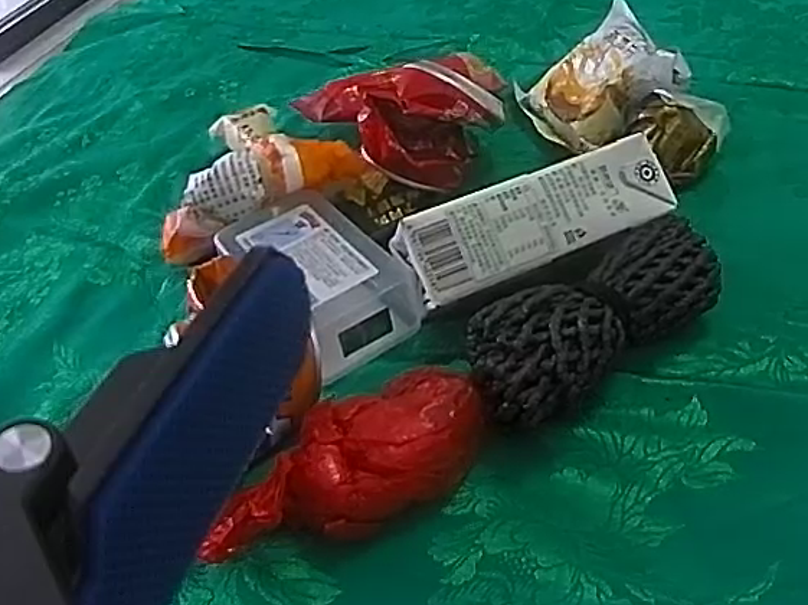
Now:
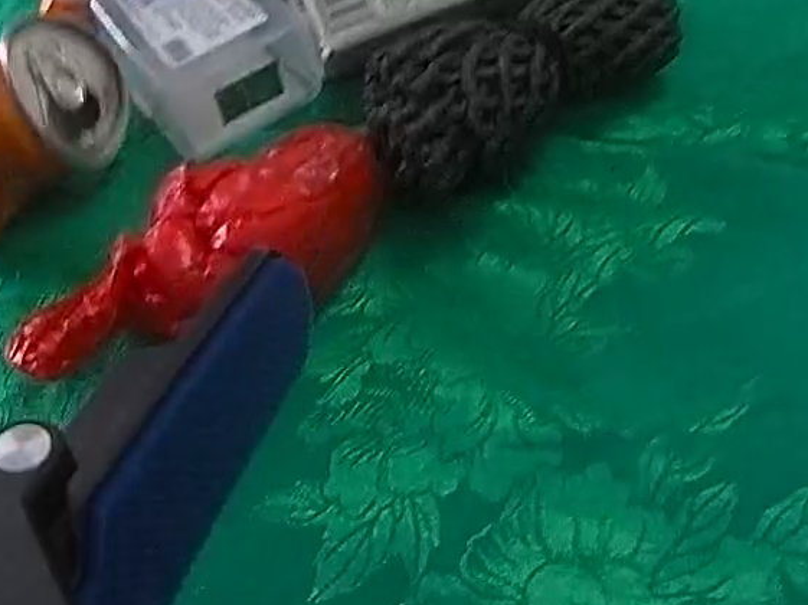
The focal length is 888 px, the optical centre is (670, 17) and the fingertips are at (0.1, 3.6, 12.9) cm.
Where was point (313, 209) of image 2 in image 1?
[437, 440]
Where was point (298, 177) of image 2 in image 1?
[424, 415]
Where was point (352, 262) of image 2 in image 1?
[462, 474]
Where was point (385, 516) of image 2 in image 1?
out of view
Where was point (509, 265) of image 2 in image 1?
[586, 477]
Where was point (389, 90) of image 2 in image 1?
[492, 345]
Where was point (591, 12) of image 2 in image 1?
[649, 276]
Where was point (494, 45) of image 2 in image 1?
[573, 308]
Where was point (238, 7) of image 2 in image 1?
[351, 259]
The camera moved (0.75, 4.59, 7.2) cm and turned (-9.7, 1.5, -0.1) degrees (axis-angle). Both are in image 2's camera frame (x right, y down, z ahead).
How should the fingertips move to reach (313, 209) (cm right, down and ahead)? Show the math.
In image 1: (437, 440)
Lens distortion: significant, but it mostly cancels in the depth
Without the rotation = (437, 440) rotated by (9.7, -1.5, 0.1) degrees = (427, 270)
Parallax in x = 427 − 313 = 114 px
Pixels from centre = 427 − 670 = -243 px
Depth = (focal length × move right − pixels from centre × move ahead) / parallax = (888 × 0.75 − (-243) × 7.2) / 114 = (666 − (-1749.6)) / 114 = 2415.6 / 114 = 21.2 cm
Right of the camera ≈ -9.2 cm
Down from the camera ≈ 5.0 cm
From the fingertips = (right, down, depth) − fingertips = (-9.2, 5.0, 21.2) − (0.1, 3.6, 12.9) = (-9.3, 1.4, 8.3) cm
Between the fingers? no
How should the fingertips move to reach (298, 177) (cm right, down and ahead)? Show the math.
In image 1: (424, 415)
Lens distortion: significant, but it mostly cancels in the depth
Without the rotation = (424, 415) rotated by (9.7, -1.5, 0.1) degrees = (413, 247)
Parallax in x = 413 − 298 = 115 px
Pixels from centre = 413 − 670 = -257 px
Depth = (focal length × move right − pixels from centre × move ahead) / parallax = (888 × 0.75 − (-257) × 7.2) / 115 = (666 − (-1850.4)) / 115 = 2516.4 / 115 = 21.9 cm
Right of the camera ≈ -9.9 cm
Down from the camera ≈ 4.3 cm
From the fingertips = (right, down, depth) − fingertips = (-9.9, 4.3, 21.9) − (0.1, 3.6, 12.9) = (-10.0, 0.7, 9.0) cm
Between the fingers? no
